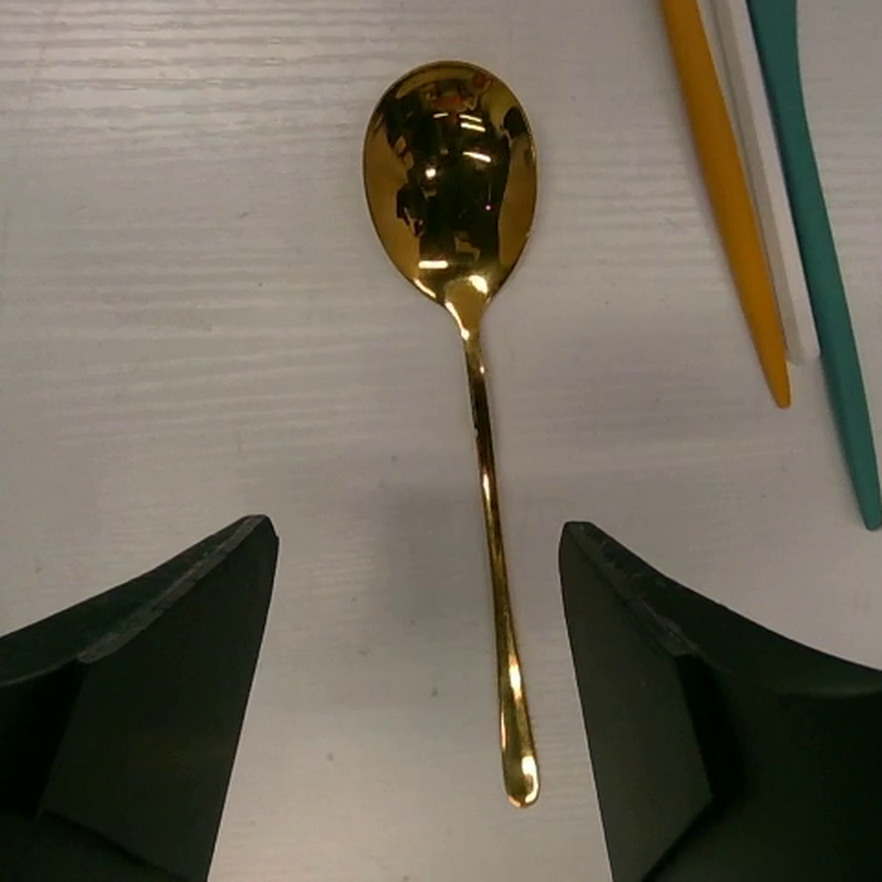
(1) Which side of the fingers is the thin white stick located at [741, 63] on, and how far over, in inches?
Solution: right: 3.0
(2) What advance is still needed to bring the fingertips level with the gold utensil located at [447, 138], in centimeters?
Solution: 6.6
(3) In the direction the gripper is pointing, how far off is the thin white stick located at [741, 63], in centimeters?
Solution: 9.5
